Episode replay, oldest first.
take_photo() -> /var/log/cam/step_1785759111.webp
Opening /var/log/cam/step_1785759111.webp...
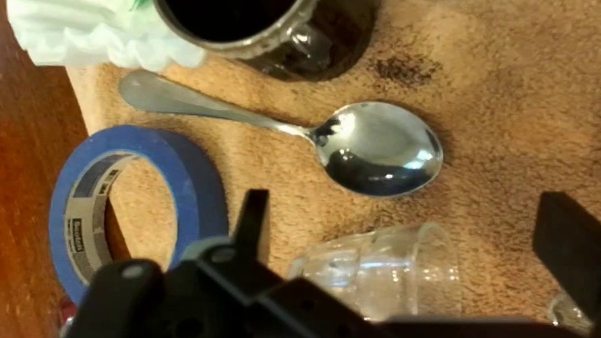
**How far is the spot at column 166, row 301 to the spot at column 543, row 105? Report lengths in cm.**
17.5 centimetres.

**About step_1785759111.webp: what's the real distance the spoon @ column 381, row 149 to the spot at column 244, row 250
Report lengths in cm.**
11.5 centimetres.

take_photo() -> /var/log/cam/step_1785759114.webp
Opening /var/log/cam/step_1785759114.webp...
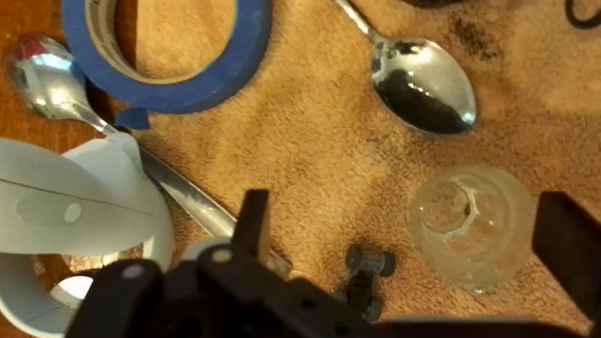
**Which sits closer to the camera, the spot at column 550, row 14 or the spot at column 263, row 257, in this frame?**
The spot at column 263, row 257.

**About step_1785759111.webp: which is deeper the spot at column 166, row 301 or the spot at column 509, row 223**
The spot at column 509, row 223.

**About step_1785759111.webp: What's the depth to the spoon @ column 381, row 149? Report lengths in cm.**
22.0 centimetres.

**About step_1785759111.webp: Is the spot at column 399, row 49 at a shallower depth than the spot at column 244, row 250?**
No.

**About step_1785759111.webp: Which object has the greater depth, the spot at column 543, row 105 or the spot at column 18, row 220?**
The spot at column 18, row 220.

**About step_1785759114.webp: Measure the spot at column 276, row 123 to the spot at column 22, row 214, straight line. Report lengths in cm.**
13.7 centimetres.

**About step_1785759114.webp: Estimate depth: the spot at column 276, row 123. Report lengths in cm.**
27.9 centimetres.

